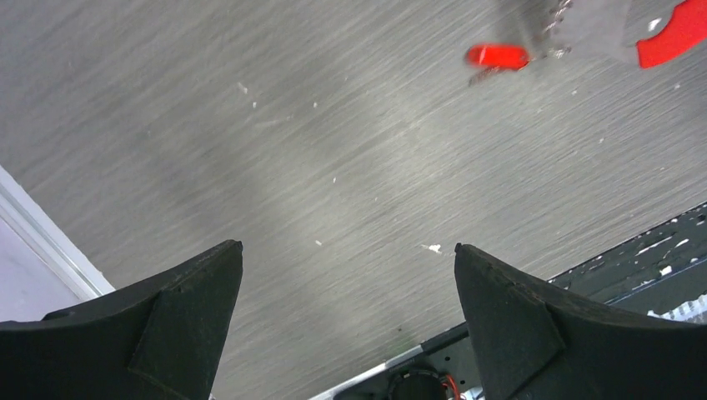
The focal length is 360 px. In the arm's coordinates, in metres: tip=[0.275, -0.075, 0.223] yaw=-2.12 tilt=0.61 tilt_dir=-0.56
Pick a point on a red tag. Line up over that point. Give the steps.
Red tag: pixel (489, 56)
Spot straight below the gripper: (349, 164)
Error right in the image ~ 0.125 m
Error up in the image ~ 0.097 m
Image right, in the arm's axes = (cos(yaw), sin(yaw)) = (cos(-2.12), sin(-2.12)) = (-0.522, -0.853)
Image up, in the arm's axes = (-sin(yaw), cos(yaw)) = (0.853, -0.522)
Move = error right * image right + error up * image up = 0.125 * (-0.522, -0.853) + 0.097 * (0.853, -0.522) = (0.017, -0.157) m
New position = tip + move = (0.275, -0.075) + (0.017, -0.157) = (0.292, -0.232) m
Length of the move = sqrt(0.017**2 + (-0.157)**2) = 0.158 m
Lined up before moving (within 0.02 m)? 0.158 >= 0.02, so no
